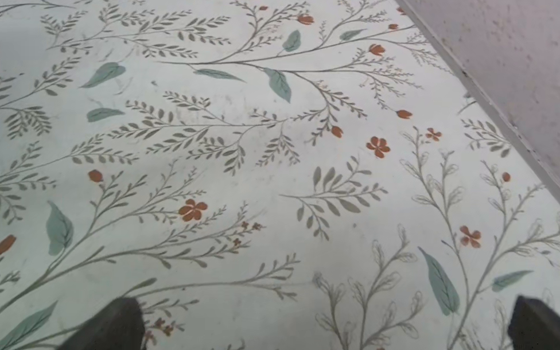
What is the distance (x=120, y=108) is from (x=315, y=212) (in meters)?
0.153

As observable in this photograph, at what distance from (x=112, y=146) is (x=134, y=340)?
17.9 centimetres

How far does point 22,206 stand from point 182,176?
3.32 inches

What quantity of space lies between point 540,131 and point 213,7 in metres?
0.318

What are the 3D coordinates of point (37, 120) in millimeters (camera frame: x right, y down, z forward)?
(-157, -36, 273)

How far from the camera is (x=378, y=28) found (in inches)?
13.51

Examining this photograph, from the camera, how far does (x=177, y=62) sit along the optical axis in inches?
12.17

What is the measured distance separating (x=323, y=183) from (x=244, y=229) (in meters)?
0.056

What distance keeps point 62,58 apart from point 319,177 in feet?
0.709

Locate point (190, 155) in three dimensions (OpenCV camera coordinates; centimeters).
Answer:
(-5.6, -1.4, 26.0)

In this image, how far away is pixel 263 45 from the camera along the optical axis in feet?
1.061

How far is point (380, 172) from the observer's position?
256 mm

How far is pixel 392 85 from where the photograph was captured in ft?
0.986

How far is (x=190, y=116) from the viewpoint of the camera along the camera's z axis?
279 mm

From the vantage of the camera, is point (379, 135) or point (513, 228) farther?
point (379, 135)

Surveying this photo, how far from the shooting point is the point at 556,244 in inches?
9.03

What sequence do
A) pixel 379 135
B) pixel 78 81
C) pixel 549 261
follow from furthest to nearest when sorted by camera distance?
pixel 78 81, pixel 379 135, pixel 549 261

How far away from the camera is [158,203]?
24.2cm

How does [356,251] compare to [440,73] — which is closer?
[356,251]

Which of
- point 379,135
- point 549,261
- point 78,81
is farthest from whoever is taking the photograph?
point 78,81

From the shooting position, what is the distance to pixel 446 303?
0.212 metres

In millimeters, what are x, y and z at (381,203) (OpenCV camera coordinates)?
(65, 16, 243)

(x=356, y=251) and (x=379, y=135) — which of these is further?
(x=379, y=135)
